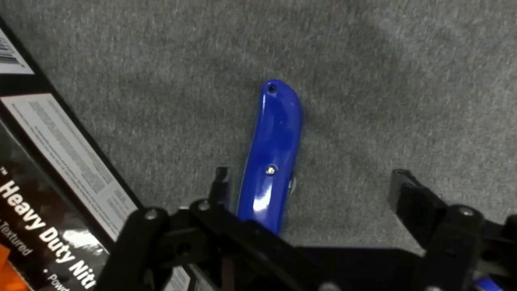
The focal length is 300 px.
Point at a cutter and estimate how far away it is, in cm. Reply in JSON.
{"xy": [272, 149], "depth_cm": 19.5}
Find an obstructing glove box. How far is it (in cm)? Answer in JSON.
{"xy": [55, 185], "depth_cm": 15.1}
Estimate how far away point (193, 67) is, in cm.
19.5
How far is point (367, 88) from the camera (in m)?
0.20
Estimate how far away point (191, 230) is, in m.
0.11
